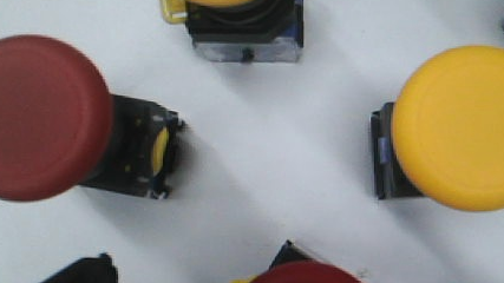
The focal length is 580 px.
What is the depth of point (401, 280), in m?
0.200
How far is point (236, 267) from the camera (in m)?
0.200
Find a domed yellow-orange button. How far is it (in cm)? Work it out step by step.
Pixel: (477, 122)
Endpoints: (477, 46), (477, 210)
Size in pixels = 210 − 46 = 164 px
True size ≈ 3.8 cm
Depth = focal length × true size ÷ size in pixels = 580 × 3.8 ÷ 164 = 13.4 cm
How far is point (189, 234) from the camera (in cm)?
20.2
